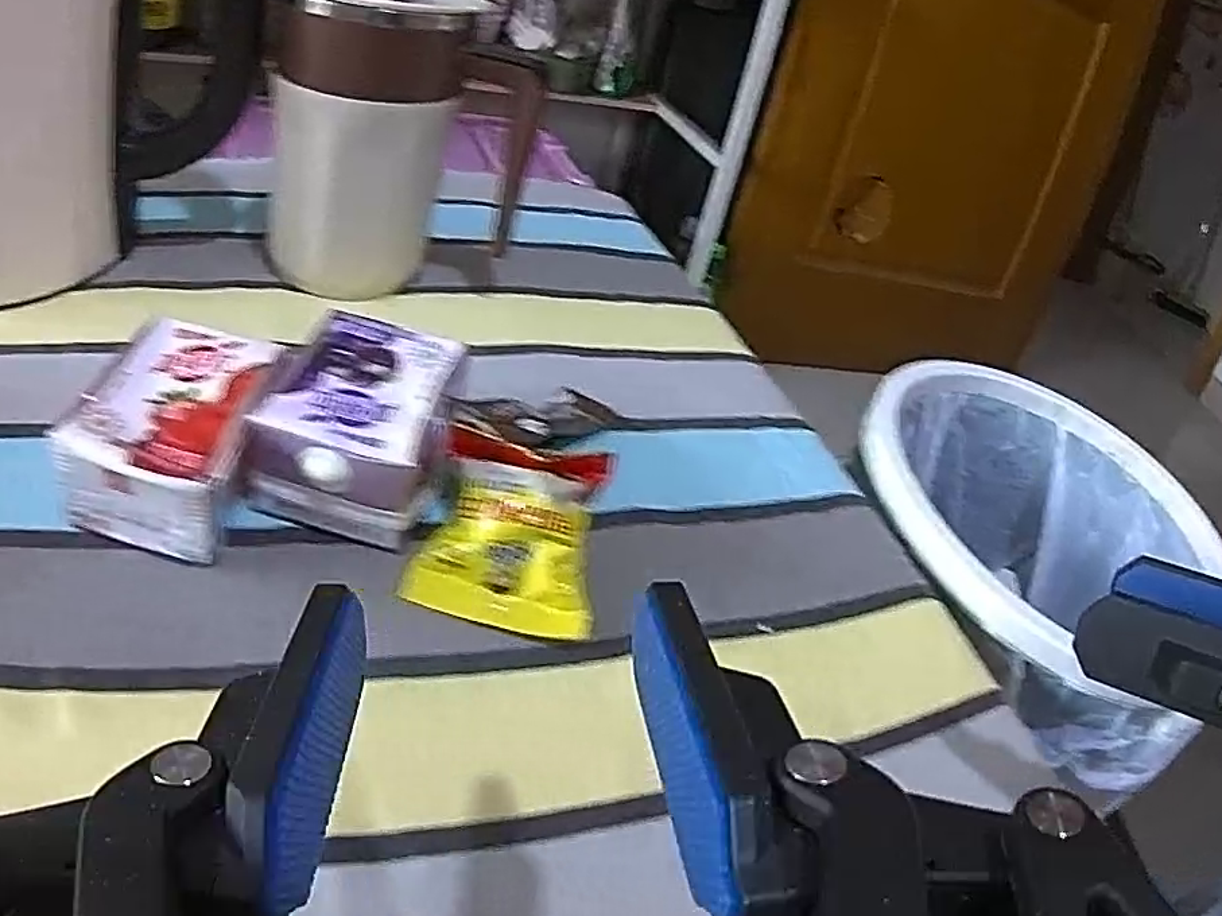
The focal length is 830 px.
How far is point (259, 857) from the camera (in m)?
0.07
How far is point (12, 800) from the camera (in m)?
0.15
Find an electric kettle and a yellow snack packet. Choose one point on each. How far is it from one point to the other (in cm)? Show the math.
Electric kettle: at (2, 154), depth ≈ 27.9 cm
Yellow snack packet: at (503, 562), depth ≈ 23.8 cm
Difference in the image plane ≈ 24.8 cm
Depth difference = 27.9 - 23.8 = 4.1 cm
Total distance = √(difference in the image plane² + depth difference²) = √(24.8² + 4.1²) = 25.1 cm
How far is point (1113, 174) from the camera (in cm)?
233.5
